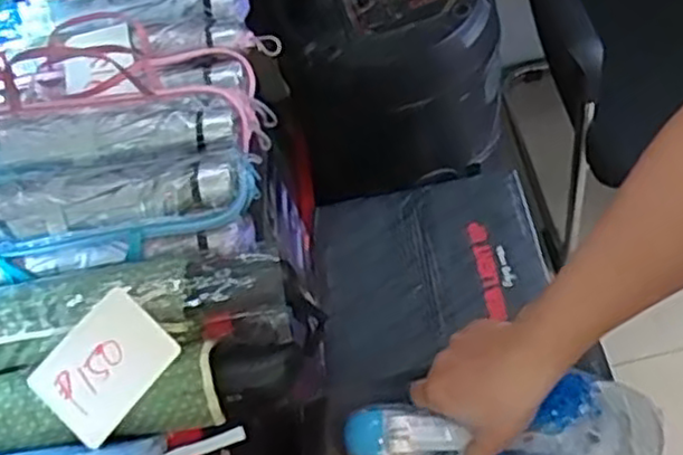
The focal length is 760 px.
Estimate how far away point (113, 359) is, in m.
0.511
